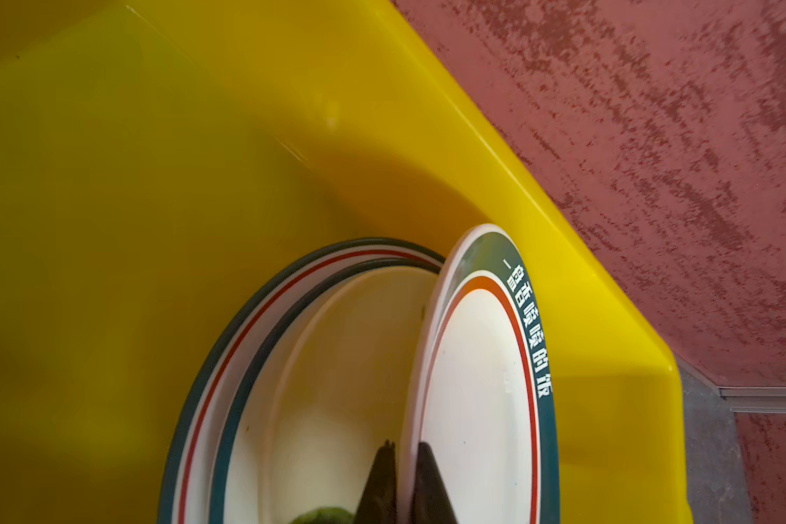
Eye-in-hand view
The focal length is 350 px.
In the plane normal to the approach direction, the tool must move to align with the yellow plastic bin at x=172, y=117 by 0.106 meters to the left and 0.070 meters up.
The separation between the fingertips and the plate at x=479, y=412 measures 0.075 meters.
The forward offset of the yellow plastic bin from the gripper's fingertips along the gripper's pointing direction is 0.115 meters.
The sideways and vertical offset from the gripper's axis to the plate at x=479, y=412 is 0.035 meters to the right and 0.041 meters down.
